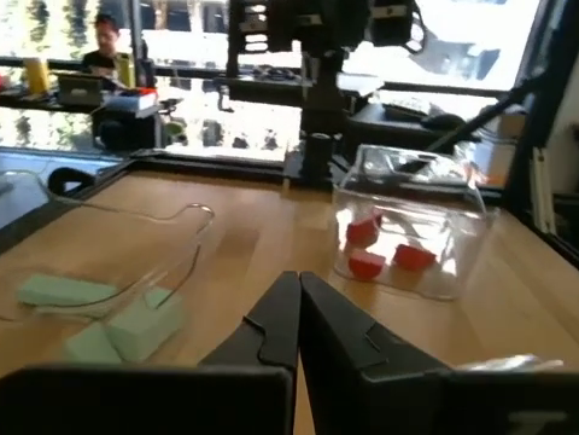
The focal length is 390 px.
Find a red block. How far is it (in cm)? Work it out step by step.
Position in the image: (366, 261)
Edges: (349, 260), (381, 271)
Span in the image = sqrt((381 - 349)^2 + (271 - 260)^2) = 34 px
True span: about 3.9 cm
Distance from the camera = focal length * true span / span in the image = 390 * 3.9 / 34 = 44.7 cm
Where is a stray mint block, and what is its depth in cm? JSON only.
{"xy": [142, 325], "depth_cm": 35.9}
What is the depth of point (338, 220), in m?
0.600
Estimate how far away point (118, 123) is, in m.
2.391
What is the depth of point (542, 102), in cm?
65.5
